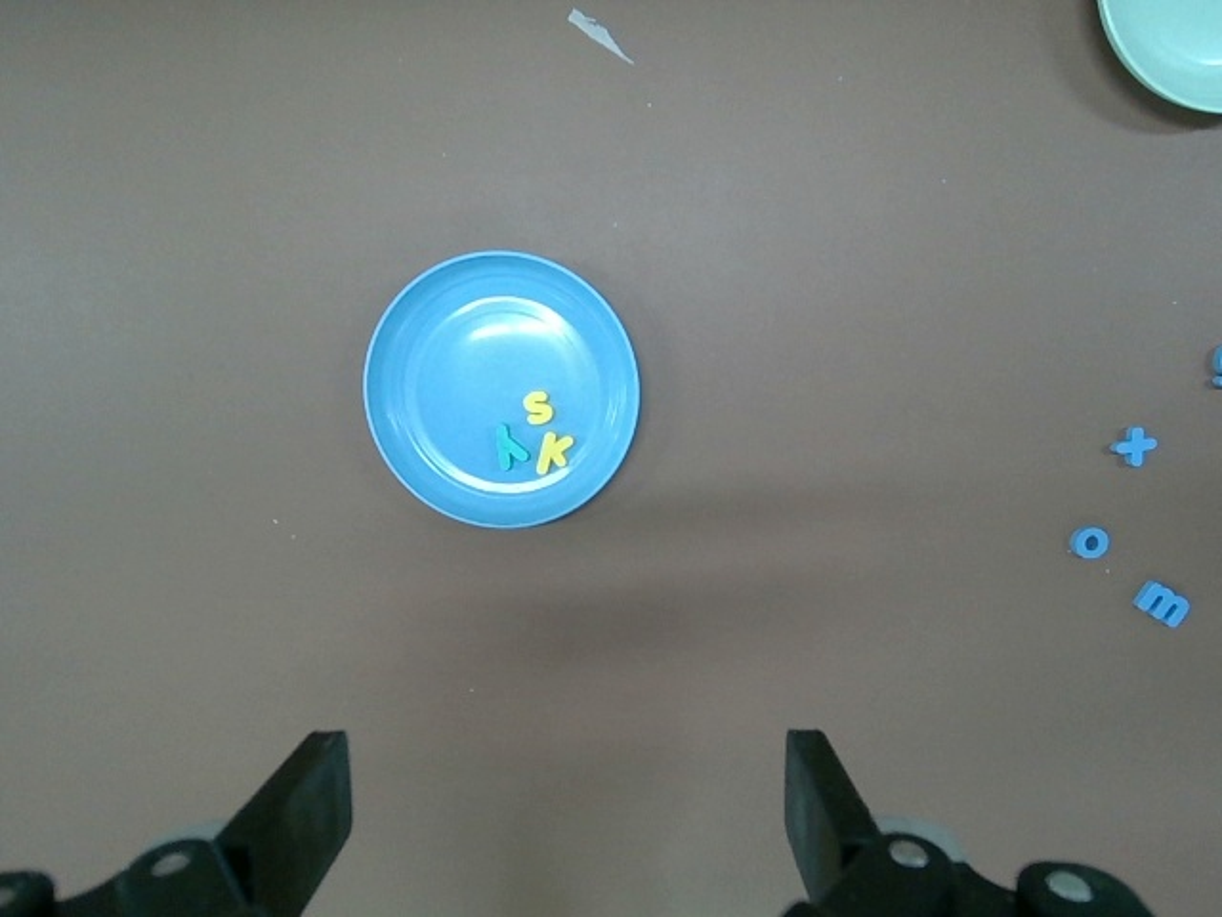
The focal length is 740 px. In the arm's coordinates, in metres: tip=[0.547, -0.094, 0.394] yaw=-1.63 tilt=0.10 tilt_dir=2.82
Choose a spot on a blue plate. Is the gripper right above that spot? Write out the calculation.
Blue plate: pixel (449, 383)
Going straight down, the gripper lands at: (616, 456)
Offset right in the picture ~ -0.122 m
Offset up in the picture ~ 0.054 m
Picture right, in the arm's axes = (cos(yaw), sin(yaw)) = (cos(-1.63), sin(-1.63)) = (-0.059, -0.998)
Picture up, in the arm's axes = (-sin(yaw), cos(yaw)) = (0.998, -0.059)
Move = offset right * picture right + offset up * picture up = -0.122 * (-0.059, -0.998) + 0.054 * (0.998, -0.059) = (0.061, 0.119) m
Goal = tip + move = (0.547, -0.094) + (0.061, 0.119) = (0.608, 0.025) m
Distance to move = sqrt(0.061**2 + 0.119**2) = 0.134 m
Lined up (within 0.02 m)? 0.134 >= 0.02, so no
